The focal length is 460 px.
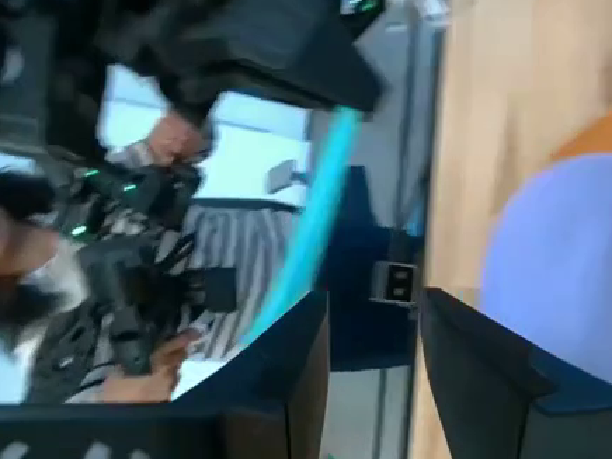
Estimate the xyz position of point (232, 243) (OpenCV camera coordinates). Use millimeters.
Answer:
(-139, 27, 883)

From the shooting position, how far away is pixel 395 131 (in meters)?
2.236

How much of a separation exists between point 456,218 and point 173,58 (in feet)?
1.214

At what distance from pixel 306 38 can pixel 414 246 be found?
0.403 meters

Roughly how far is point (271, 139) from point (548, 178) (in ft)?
10.051

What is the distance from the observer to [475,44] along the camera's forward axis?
0.485m

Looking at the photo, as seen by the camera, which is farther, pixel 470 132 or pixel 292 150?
pixel 292 150

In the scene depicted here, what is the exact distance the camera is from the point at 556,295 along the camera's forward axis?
30.1cm

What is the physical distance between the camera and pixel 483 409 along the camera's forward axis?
6.9 centimetres

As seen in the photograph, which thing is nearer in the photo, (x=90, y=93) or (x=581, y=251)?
(x=90, y=93)

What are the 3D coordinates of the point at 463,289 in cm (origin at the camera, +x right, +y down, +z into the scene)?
(15.8, 6.0, 44.5)

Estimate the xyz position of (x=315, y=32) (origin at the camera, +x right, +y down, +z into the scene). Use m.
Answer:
(0.003, -0.069, 0.159)

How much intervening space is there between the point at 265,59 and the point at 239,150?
3.071 m

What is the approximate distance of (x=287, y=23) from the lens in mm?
156

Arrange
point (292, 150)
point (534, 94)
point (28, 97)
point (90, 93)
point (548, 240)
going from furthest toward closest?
point (292, 150), point (534, 94), point (548, 240), point (90, 93), point (28, 97)

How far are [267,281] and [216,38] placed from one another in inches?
28.44

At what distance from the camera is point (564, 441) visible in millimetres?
49

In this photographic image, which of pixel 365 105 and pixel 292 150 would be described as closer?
pixel 365 105

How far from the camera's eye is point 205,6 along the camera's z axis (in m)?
0.159

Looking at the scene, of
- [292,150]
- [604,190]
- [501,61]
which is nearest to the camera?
[604,190]

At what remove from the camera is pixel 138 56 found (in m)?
0.177

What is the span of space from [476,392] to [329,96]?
126 millimetres

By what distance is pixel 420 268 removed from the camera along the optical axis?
50.8 cm
